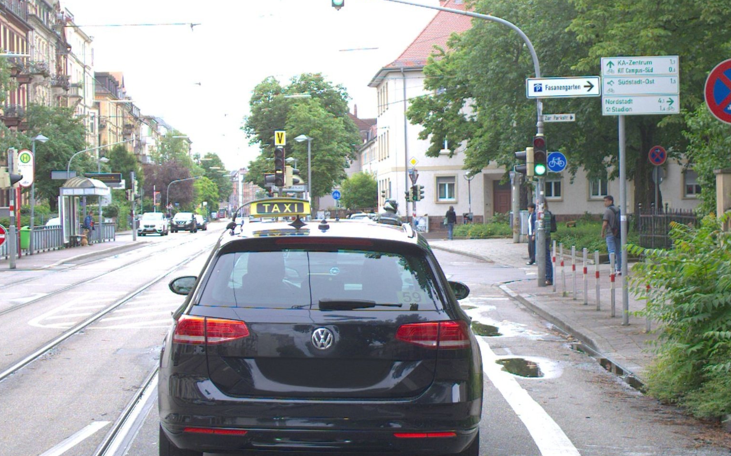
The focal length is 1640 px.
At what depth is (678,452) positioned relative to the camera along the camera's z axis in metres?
11.1

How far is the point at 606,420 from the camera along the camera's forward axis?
493 inches

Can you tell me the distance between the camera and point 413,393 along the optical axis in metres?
8.09

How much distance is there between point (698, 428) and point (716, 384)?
3.57 ft

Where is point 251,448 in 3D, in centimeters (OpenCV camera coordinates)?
(-56, 107, 802)

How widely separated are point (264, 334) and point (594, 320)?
15.1 m

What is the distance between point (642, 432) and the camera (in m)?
11.9

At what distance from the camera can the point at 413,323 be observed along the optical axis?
26.7 feet

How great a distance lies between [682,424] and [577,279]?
16250mm

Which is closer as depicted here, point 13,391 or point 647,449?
point 647,449

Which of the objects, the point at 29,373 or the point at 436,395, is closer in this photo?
the point at 436,395

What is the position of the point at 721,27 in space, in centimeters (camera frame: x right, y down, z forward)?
(878, -490, 4049)

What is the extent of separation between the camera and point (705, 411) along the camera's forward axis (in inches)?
505

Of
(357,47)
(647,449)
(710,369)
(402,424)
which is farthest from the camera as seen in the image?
(357,47)

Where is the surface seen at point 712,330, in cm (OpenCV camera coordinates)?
(289, 85, 1371)

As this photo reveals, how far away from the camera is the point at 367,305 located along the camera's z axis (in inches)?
318

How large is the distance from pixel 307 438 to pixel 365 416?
31 centimetres

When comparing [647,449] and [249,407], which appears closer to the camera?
[249,407]

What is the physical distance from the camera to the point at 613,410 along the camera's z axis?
13.3m

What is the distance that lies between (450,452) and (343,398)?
592mm

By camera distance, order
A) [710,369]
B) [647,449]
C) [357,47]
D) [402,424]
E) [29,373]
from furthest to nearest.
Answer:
[357,47], [29,373], [710,369], [647,449], [402,424]

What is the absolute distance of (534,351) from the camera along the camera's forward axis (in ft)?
62.1

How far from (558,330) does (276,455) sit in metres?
14.5
